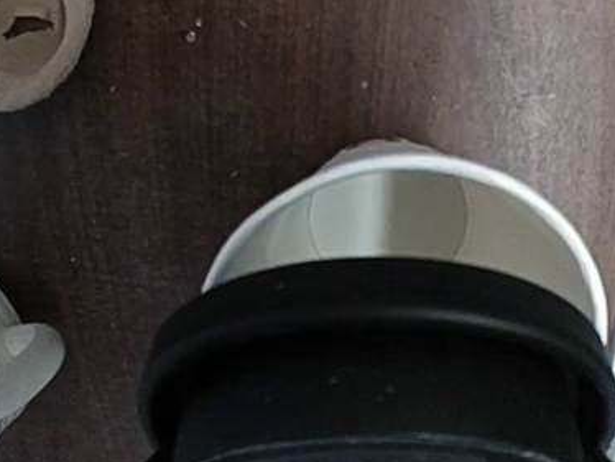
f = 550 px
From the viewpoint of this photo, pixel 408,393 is sixty-six millimetres away.
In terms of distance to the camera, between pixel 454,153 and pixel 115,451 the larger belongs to pixel 115,451.
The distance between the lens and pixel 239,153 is two hundred twelve millimetres.
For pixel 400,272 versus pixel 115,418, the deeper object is pixel 115,418.
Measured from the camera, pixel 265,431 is sixty-nine millimetres away.
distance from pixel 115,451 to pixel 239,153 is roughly one hundred seventy-six millimetres
